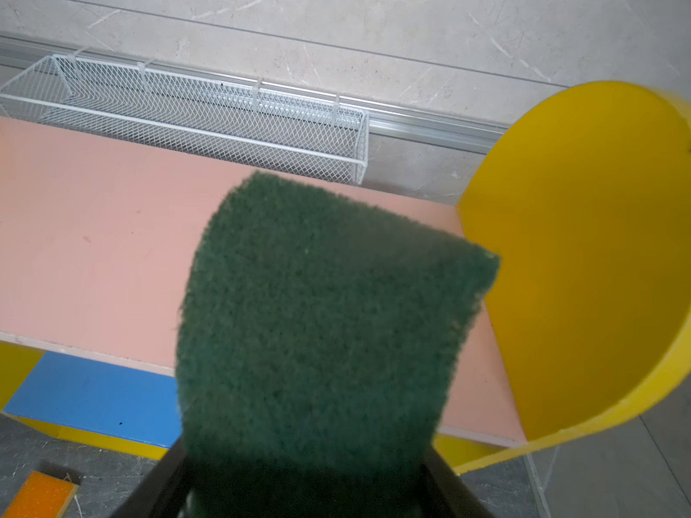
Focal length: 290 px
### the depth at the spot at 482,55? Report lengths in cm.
Around 37.1 cm

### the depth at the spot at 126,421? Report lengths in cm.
Around 33.3 cm

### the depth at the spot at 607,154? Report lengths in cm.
Around 17.7 cm

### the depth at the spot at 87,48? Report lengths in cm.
Around 32.9 cm

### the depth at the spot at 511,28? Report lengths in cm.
Around 35.5 cm

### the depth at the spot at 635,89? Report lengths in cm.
Around 17.1 cm

